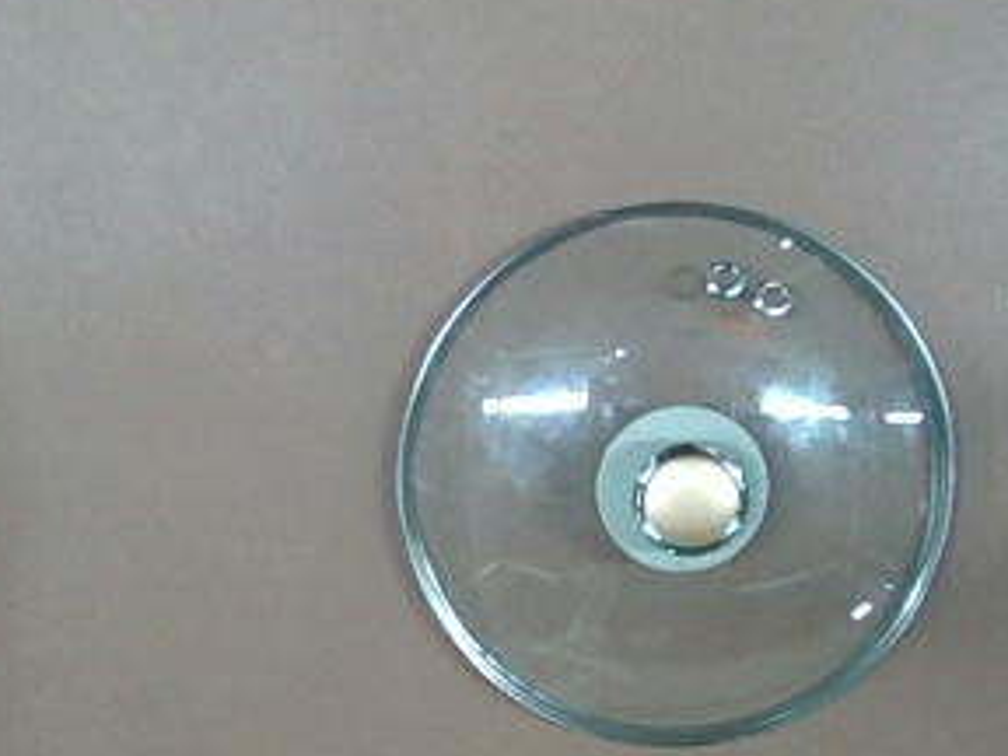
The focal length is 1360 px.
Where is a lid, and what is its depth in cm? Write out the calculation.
Pixel: (684, 467)
Edge pixels: (400, 474), (953, 474)
Size in pixels = 953 - 400 = 553 px
Actual size: about 24.0 cm
Distance = focal length * actual size / size in pixels = 1360 * 24.0 / 553 = 59.0 cm
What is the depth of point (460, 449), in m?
0.598
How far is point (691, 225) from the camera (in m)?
0.580
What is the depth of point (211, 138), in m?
0.589
